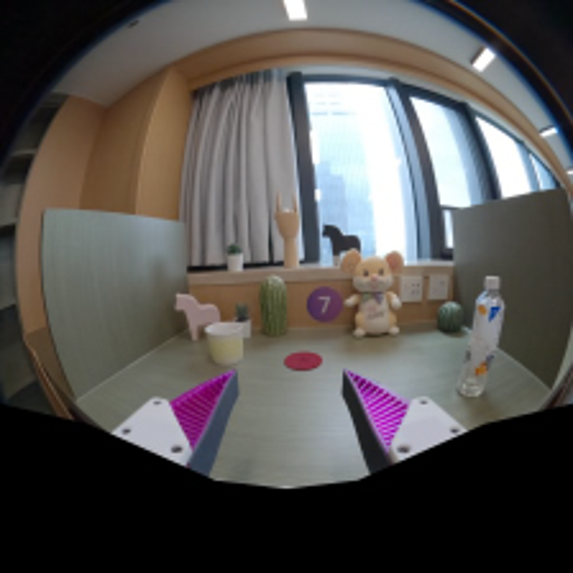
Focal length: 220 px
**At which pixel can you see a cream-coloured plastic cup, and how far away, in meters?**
column 228, row 344, 0.489 meters

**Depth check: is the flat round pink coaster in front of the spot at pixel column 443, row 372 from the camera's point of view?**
Nope

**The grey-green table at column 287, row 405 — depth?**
Roughly 0.347 meters

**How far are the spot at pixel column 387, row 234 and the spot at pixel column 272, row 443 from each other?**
Roughly 1.328 meters

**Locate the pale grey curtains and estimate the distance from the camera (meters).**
column 246, row 159, 0.987 meters

